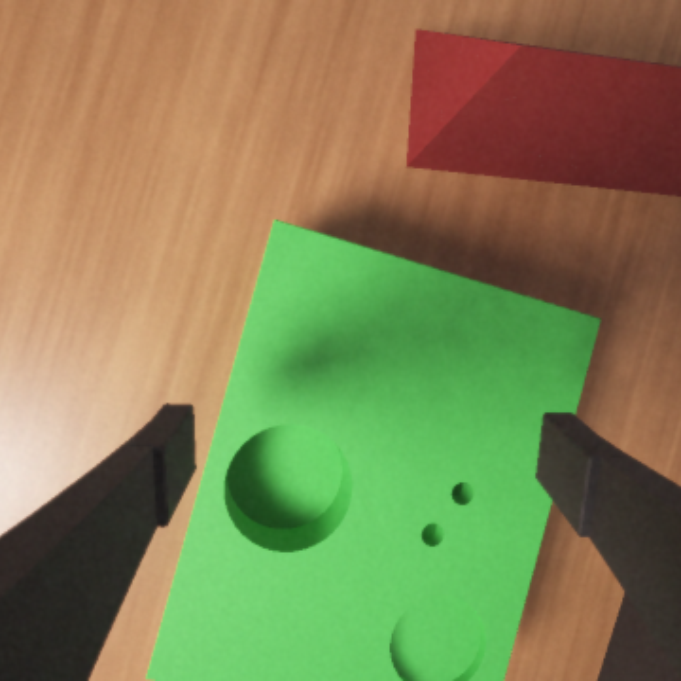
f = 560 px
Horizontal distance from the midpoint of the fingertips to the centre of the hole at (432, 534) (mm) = 50 millimeters
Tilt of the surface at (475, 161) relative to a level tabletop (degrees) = 90°
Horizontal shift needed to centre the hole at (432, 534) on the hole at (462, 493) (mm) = 16 millimeters
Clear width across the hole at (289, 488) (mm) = 40 millimeters
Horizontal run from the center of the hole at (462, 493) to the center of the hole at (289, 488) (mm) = 57 millimeters
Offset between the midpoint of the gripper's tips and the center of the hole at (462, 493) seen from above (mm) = 48 millimeters
